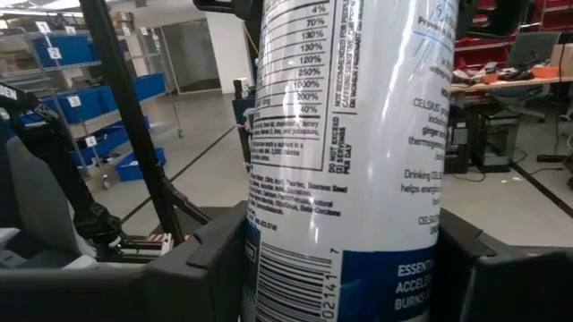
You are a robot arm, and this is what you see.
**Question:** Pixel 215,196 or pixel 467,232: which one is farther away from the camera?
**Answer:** pixel 215,196

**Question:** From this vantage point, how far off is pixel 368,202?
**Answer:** roughly 6.4 cm

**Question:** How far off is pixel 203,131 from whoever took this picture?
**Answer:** roughly 481.4 cm

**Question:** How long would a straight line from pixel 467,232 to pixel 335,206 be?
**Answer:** roughly 3.7 cm

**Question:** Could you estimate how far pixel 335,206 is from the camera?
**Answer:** roughly 6.4 cm

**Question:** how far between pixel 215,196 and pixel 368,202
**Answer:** roughly 287.0 cm

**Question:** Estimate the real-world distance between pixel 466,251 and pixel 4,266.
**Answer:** roughly 186.5 cm

